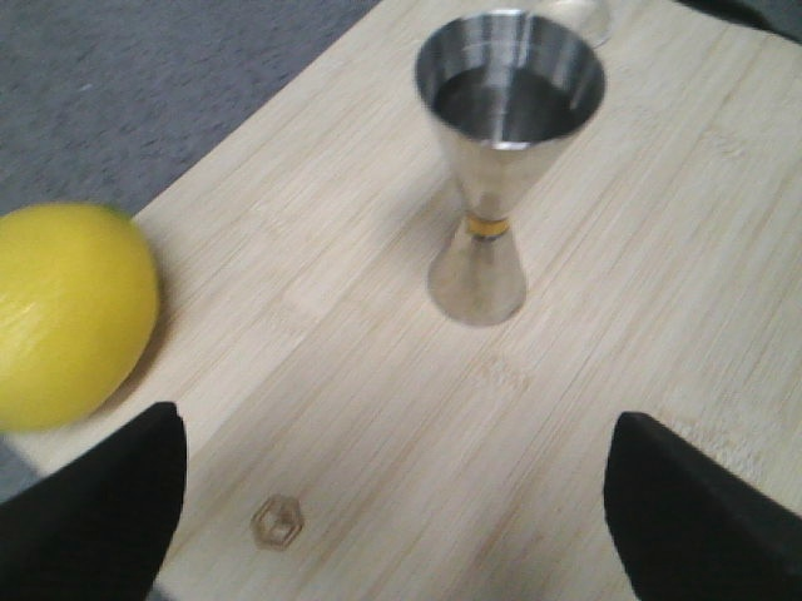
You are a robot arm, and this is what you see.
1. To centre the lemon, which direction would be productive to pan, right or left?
left
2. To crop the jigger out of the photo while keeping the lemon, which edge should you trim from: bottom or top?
top
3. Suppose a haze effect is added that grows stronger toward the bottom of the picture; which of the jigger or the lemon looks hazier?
the lemon
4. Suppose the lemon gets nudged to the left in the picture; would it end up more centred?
no
